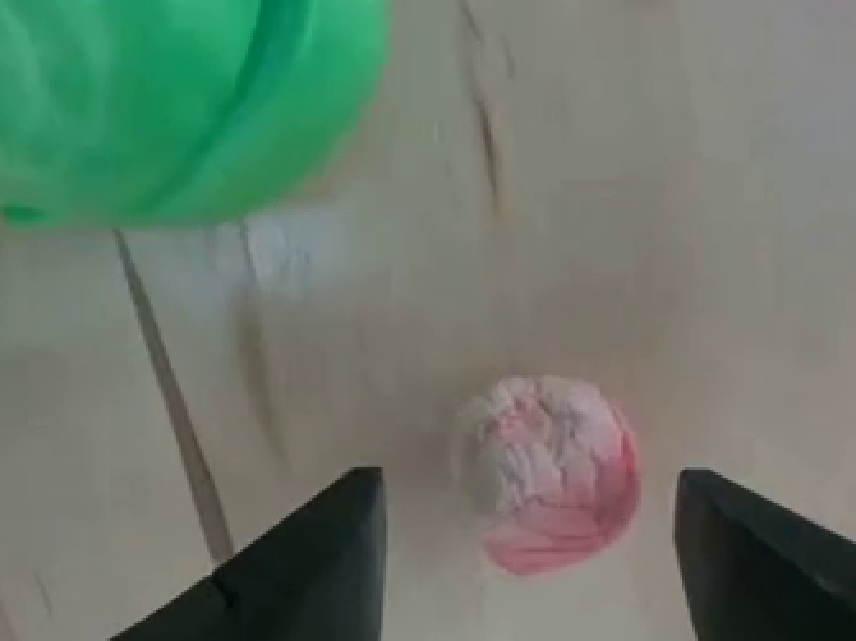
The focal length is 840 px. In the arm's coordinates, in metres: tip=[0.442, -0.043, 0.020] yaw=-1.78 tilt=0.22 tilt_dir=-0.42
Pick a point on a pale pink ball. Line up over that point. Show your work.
Pale pink ball: at (542, 432)
Going straight down, the gripper lands at: (534, 463)
Offset right in the image ≈ 0.002 m
Offset up in the image ≈ 0.005 m
Image right, in the arm's axes = (cos(yaw), sin(yaw)) = (cos(-1.78), sin(-1.78)) = (-0.208, -0.978)
Image up, in the arm's axes = (-sin(yaw), cos(yaw)) = (0.978, -0.208)
Move = offset right × image right + offset up × image up = 0.002 × (-0.208, -0.978) + 0.005 × (0.978, -0.208) = (0.004, -0.003) m
Goal = tip + move = (0.442, -0.043) + (0.004, -0.003) = (0.446, -0.046) m
Distance to move = √(0.004² + (-0.003)²) = 0.005 m
Lined up to begin with (within 0.02 m)? 0.005 < 0.02, so yes
